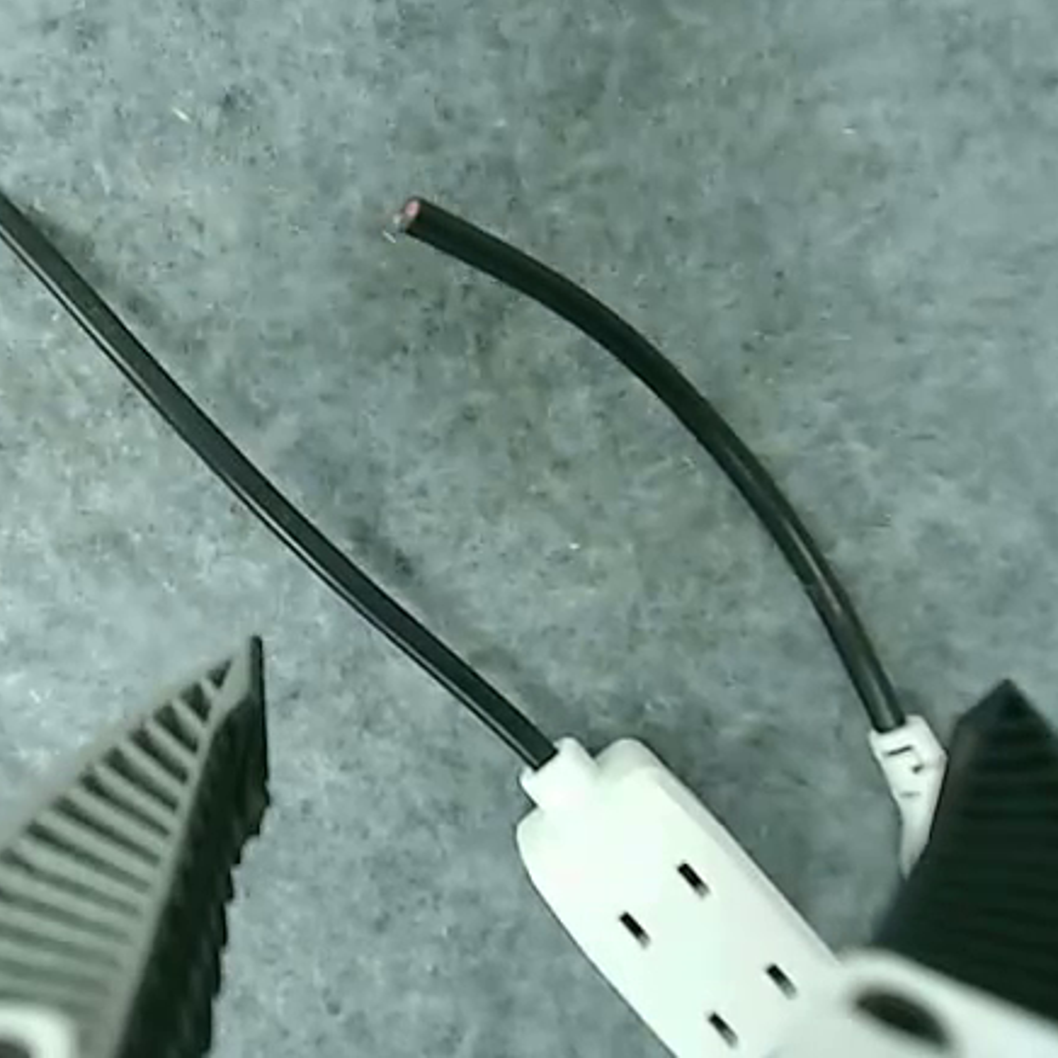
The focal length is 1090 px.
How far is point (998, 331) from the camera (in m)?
0.168
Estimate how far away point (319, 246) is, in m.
0.170
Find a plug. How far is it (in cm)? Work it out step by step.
Location: (636, 869)
Edges: (590, 960), (732, 838)
Size in the image = sqrt((732 - 590)**2 + (960 - 838)**2) = 187 px
Physical size ~ 2.9 cm
Distance from the camera = focal length * physical size / size in the image = 1090 * 2.9 / 187 = 16.9 cm
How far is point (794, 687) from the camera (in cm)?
18.0
